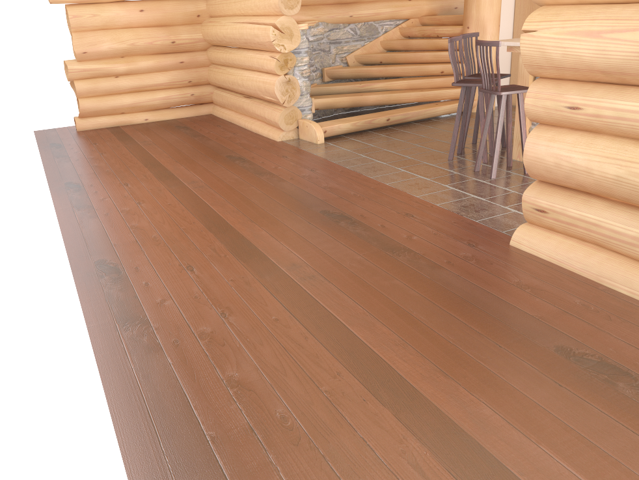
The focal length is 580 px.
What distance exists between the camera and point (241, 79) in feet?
29.0

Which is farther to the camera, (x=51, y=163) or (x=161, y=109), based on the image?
(x=161, y=109)

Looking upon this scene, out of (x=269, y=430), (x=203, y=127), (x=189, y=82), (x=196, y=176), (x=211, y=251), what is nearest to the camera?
(x=269, y=430)

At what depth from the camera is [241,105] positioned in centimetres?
921

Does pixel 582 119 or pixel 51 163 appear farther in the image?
pixel 51 163

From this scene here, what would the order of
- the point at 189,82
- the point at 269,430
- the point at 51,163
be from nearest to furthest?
the point at 269,430 → the point at 51,163 → the point at 189,82

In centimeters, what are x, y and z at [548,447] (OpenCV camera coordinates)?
(93, 84, 235)

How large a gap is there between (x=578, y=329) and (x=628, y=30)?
1660mm

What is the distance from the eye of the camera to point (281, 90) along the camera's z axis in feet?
25.4

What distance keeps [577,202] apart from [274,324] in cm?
213

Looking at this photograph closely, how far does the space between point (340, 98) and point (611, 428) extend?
6.68 meters

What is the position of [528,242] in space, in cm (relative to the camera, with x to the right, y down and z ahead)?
(149, 2, 413)

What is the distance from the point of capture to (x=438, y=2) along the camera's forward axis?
9.86m

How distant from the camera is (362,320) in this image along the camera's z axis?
11.1 feet

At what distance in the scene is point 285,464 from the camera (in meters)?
2.34

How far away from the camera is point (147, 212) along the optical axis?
5447 mm

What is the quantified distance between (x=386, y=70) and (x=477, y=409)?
746 centimetres

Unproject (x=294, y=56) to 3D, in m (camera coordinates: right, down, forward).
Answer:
(-0.34, -2.45, 7.75)

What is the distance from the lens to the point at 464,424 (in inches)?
98.2

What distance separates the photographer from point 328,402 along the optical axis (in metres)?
2.69

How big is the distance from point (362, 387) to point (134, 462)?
1068 mm

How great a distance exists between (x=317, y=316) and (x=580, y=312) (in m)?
1.52

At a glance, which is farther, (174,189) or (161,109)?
(161,109)
